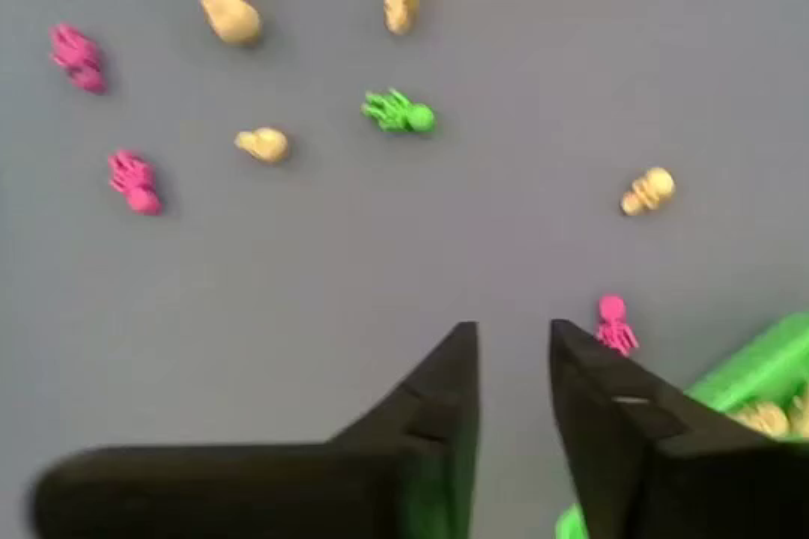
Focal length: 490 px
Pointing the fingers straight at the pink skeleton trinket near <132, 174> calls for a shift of eighteen centimetres left and one centimetre up.
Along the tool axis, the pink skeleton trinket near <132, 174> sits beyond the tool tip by fifteen centimetres.
